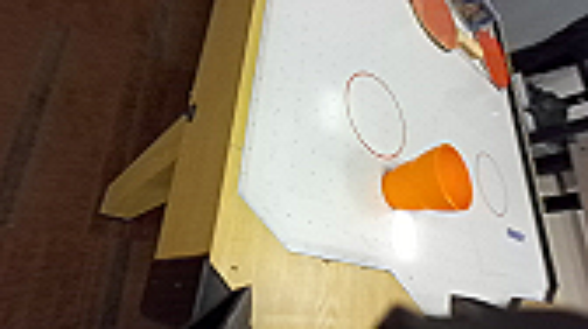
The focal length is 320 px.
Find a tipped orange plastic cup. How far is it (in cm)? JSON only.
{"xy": [428, 180], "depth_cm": 34.0}
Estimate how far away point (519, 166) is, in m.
0.74
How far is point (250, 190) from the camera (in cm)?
28.1
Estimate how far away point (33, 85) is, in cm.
86.9
